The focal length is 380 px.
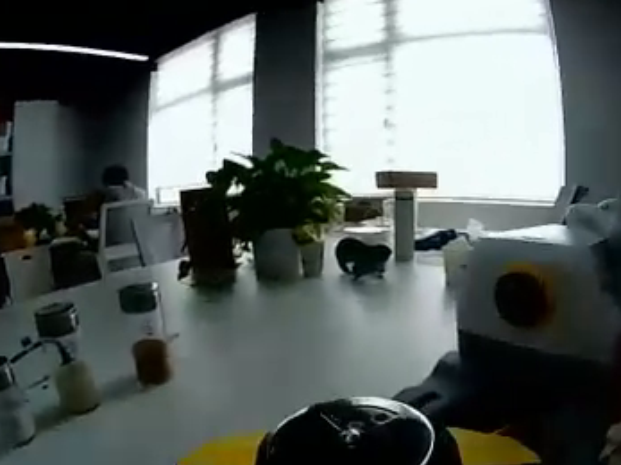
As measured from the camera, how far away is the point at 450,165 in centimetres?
227.1

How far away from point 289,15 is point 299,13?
0.351ft

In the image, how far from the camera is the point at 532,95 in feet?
6.213

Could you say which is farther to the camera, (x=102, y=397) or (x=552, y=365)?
(x=102, y=397)

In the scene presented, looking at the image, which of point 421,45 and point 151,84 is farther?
point 151,84

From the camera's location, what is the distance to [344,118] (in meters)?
2.659

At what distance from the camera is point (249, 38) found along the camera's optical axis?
10.110ft

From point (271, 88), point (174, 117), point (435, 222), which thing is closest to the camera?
point (435, 222)

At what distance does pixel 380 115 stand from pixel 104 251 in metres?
2.037

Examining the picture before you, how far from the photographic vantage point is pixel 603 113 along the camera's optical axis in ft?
5.164

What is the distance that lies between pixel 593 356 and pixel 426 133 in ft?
7.949

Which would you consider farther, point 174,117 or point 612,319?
point 174,117

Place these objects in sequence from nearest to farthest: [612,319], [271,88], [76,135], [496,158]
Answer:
1. [612,319]
2. [496,158]
3. [271,88]
4. [76,135]

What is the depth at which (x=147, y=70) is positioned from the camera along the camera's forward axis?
154.13 inches

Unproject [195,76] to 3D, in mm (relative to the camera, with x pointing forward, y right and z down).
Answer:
(3516, -1206, -1609)

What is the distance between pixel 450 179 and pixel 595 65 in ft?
3.987

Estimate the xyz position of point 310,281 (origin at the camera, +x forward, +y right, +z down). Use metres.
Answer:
(0.929, -0.001, 0.121)

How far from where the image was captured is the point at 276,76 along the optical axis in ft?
9.452

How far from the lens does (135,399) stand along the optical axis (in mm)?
380

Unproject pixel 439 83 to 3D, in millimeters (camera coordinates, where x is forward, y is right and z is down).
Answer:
(2234, 811, -1001)

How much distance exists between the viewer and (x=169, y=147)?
150.34 inches

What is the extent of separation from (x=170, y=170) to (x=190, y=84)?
928mm

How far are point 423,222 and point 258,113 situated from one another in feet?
5.343
